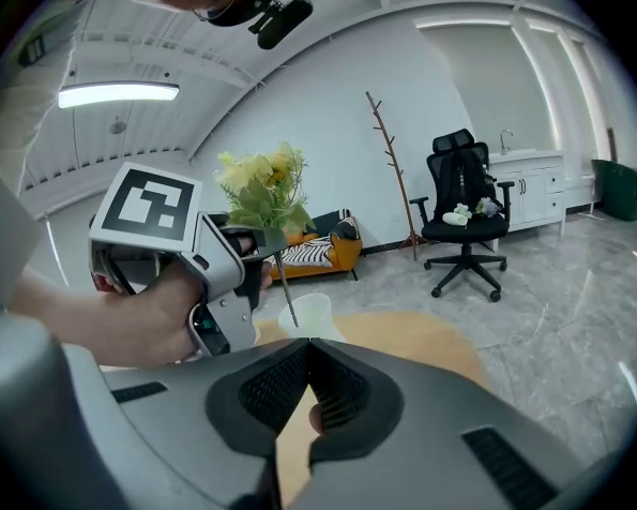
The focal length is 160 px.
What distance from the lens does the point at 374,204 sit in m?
1.71

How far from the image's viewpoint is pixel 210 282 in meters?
0.10

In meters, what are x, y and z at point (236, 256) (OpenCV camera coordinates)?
(-0.066, 0.001, 0.122)

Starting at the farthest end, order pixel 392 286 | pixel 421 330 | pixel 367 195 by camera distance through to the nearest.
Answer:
pixel 367 195 → pixel 392 286 → pixel 421 330

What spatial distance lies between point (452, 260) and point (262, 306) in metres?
1.83

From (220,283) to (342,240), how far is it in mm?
1295

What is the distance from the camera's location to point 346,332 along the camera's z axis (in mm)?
436

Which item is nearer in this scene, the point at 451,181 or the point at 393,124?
the point at 451,181

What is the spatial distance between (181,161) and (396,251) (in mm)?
3885

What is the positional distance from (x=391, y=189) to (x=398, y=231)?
47.5 centimetres

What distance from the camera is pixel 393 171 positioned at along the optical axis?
149.7 centimetres

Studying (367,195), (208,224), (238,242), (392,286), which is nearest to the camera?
(208,224)

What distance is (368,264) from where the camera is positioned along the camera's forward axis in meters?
1.73

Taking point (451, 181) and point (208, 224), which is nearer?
point (208, 224)

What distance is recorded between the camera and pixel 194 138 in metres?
2.10

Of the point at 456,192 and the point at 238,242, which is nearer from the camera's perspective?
the point at 238,242

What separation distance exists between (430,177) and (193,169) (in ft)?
12.46

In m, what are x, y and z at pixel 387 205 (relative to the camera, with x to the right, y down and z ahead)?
(0.739, -0.539, 1.661)

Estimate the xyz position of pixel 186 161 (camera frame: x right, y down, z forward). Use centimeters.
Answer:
(-249.7, -182.9, 236.0)

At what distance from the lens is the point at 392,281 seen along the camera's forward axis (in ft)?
4.26

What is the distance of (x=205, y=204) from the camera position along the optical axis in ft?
8.78

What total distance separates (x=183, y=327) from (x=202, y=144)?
3.50m

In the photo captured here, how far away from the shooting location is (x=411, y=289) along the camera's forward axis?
110.4 cm
